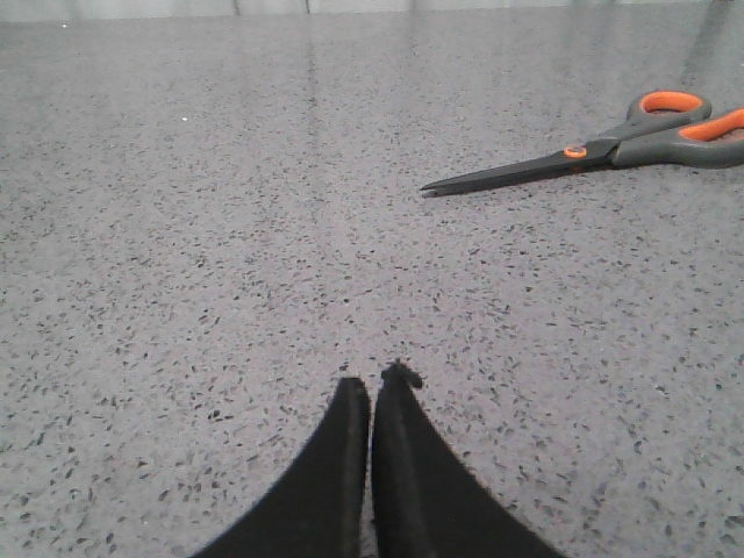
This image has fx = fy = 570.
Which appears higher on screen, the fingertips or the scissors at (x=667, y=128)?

the scissors at (x=667, y=128)

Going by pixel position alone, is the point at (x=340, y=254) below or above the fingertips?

above

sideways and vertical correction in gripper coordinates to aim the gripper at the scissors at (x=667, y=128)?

158 millimetres right, then 28 millimetres up

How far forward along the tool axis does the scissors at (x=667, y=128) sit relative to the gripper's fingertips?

~209 millimetres

